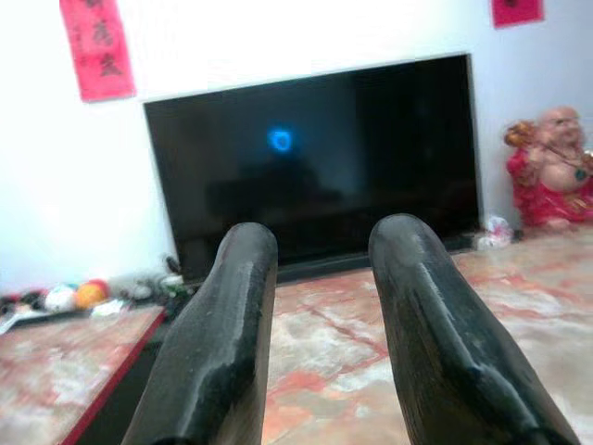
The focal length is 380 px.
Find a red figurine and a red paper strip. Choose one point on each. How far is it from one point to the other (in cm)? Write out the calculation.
Red figurine: pixel (554, 167), depth ~ 123.2 cm
Red paper strip: pixel (96, 45), depth ~ 126.8 cm
Offset across the image ~ 158.3 cm
Depth offset = 126.8 - 123.2 = 3.6 cm
Total distance = sqrt(offset across the image**2 + depth offset**2) = sqrt(158.3**2 + 3.6**2) = 158.3 cm
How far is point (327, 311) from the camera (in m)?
0.690
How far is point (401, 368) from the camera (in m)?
0.081
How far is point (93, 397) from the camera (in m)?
0.520
